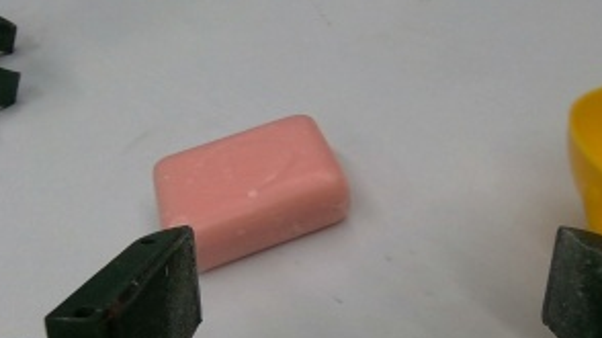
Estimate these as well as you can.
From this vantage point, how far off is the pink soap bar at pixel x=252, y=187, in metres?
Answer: About 0.178 m.
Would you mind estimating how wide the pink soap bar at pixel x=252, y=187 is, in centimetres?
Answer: About 5.1 cm.
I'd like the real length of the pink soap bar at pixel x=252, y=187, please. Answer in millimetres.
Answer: About 73 mm.
